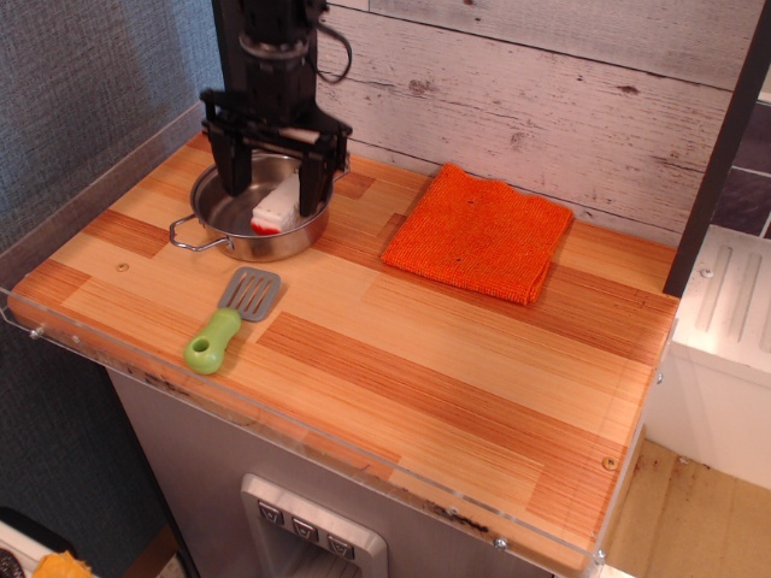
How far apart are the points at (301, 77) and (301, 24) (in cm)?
3.7
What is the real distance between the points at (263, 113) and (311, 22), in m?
0.064
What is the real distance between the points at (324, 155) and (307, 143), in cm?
2.1
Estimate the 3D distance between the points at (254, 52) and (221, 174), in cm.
9.8
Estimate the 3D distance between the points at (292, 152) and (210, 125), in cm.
5.5
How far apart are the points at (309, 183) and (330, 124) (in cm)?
4.0
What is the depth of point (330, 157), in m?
0.461
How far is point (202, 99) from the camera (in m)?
0.463
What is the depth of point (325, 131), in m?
0.447
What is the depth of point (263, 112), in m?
0.448
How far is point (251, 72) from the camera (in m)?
0.434
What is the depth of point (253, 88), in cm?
44.0
